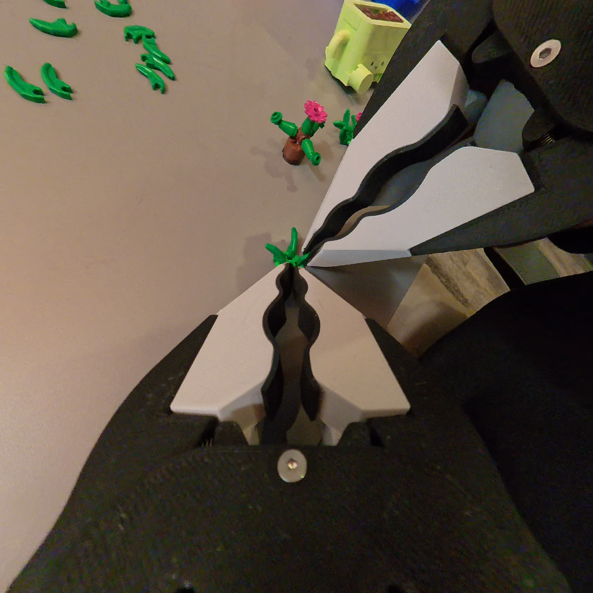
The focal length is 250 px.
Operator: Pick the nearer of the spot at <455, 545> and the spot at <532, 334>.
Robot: spot at <455, 545>
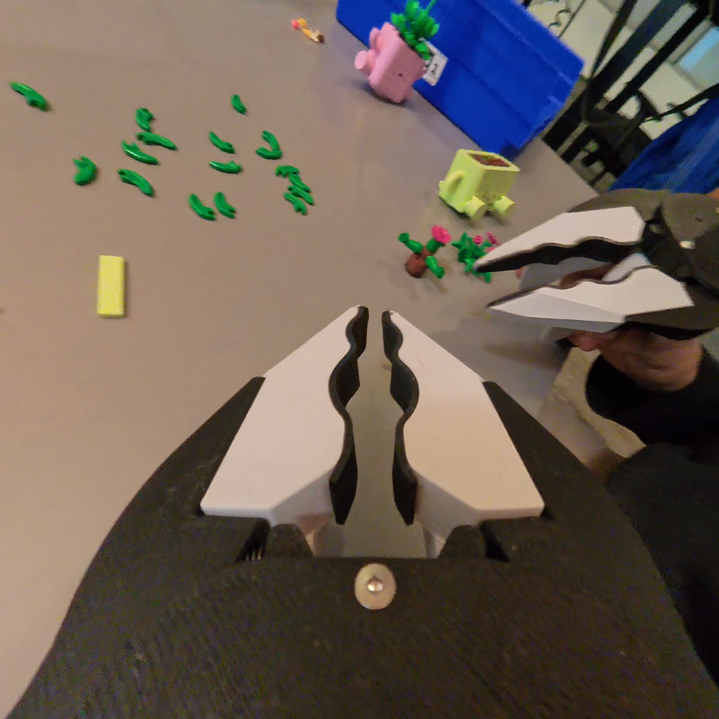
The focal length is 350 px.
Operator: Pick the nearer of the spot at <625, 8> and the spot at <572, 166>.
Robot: spot at <625, 8>
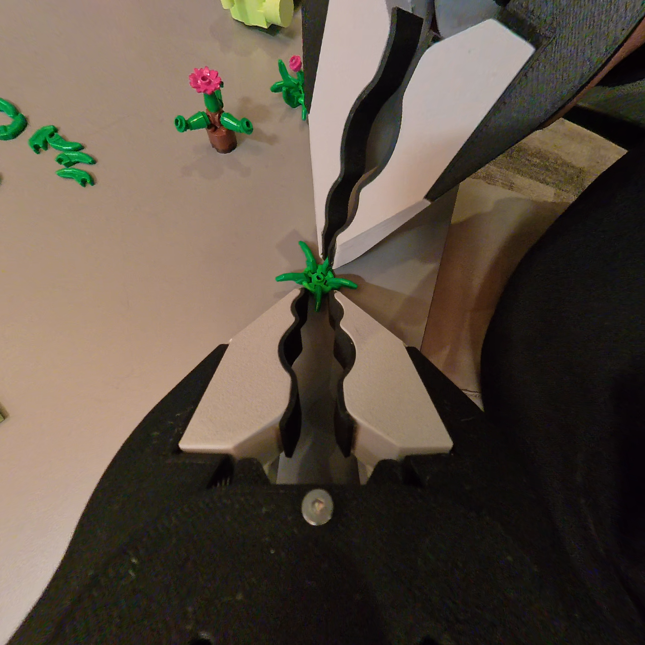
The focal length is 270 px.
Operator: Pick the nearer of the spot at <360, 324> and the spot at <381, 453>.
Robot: spot at <381, 453>
